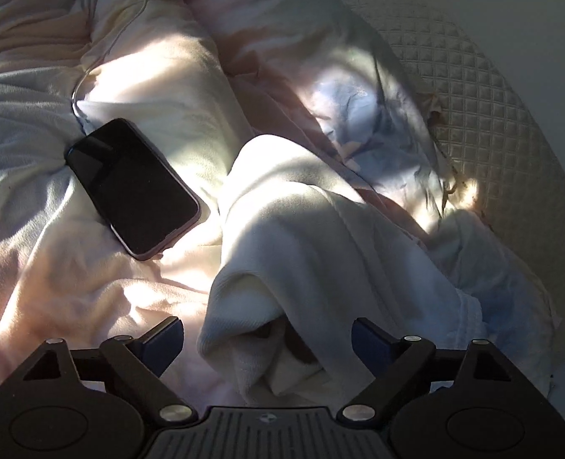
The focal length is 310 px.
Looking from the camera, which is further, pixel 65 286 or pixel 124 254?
pixel 124 254

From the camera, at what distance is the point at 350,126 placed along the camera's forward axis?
1.993 ft

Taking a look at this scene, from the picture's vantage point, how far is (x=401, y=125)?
2.148 ft

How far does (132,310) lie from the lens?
0.223 m

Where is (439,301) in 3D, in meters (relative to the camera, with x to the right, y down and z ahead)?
(0.214, 0.094, 0.377)

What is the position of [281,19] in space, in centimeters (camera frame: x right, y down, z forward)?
(0.1, -42.0, 52.2)

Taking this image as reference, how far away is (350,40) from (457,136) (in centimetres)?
60.2

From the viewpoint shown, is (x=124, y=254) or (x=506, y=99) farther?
(x=506, y=99)

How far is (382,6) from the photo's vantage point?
88.4 cm

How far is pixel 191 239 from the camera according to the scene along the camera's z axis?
27.1 cm

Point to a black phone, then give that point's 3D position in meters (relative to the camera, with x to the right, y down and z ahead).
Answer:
(133, 186), at (-0.137, -0.042, 0.267)

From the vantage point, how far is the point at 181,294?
0.247 metres

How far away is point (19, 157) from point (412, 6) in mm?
1202

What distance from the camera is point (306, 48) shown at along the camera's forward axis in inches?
21.27

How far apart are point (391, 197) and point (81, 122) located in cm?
60.6

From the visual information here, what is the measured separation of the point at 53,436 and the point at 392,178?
2.292 feet

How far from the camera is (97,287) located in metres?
0.216

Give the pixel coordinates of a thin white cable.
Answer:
(74, 95)

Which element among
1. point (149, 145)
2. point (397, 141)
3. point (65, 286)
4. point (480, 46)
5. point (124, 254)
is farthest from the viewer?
point (480, 46)
